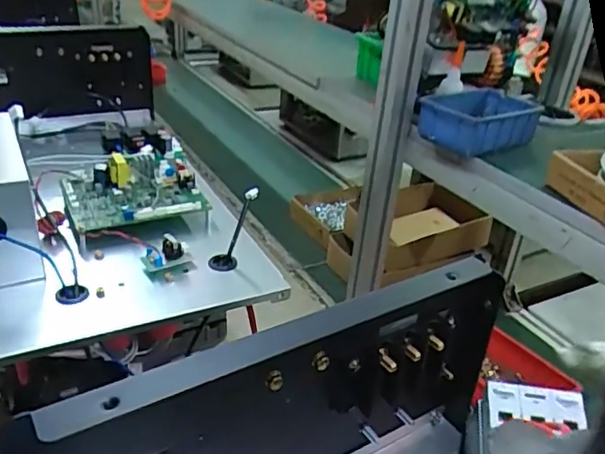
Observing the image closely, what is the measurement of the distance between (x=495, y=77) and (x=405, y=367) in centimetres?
71.4

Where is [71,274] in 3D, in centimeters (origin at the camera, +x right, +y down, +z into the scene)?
(-24.5, 5.0, 61.2)

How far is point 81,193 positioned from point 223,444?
45.3 centimetres

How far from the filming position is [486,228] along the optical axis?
119.0 cm

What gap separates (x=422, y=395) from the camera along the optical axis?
1.320 ft

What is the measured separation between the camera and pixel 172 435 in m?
0.288

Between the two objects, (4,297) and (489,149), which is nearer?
(4,297)

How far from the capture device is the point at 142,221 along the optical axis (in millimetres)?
646

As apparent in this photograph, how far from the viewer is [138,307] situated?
0.604 metres

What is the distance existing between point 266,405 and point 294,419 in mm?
30

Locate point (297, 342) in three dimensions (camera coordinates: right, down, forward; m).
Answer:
(-0.003, 0.057, 0.285)

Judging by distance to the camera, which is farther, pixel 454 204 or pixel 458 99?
pixel 454 204

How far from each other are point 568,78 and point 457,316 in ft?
2.481

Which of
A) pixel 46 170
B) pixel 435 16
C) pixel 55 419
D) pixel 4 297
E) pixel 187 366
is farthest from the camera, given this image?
pixel 435 16

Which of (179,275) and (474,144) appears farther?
(474,144)

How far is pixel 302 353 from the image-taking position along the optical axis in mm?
315

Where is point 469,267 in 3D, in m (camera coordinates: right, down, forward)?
(0.101, 0.025, 0.351)

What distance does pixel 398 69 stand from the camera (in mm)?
814

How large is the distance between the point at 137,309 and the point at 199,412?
13.39 inches

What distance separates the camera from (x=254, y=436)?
1.086ft

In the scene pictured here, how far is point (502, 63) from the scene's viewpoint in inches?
36.61

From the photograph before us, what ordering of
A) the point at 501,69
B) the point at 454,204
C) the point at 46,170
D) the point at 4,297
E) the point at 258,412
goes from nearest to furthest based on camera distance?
the point at 258,412, the point at 4,297, the point at 46,170, the point at 501,69, the point at 454,204

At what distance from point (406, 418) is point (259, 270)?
24.9 centimetres
